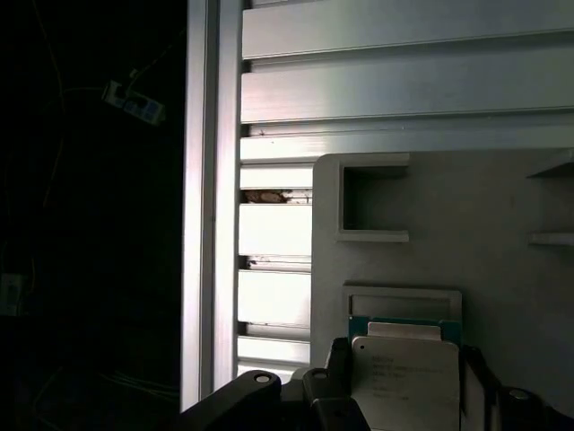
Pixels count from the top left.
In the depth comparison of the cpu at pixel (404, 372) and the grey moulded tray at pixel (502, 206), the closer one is the cpu.
